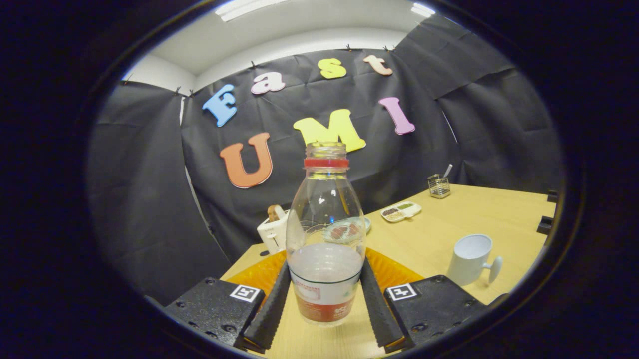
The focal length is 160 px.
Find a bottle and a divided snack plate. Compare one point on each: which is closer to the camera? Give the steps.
Bottle: at (325, 225), depth ≈ 9.7 cm
Divided snack plate: at (407, 208), depth ≈ 61.4 cm
Compare the depths: 9.7 < 61.4
Closer to the camera: bottle
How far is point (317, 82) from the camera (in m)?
0.840
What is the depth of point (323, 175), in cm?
10.3
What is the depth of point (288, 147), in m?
0.830
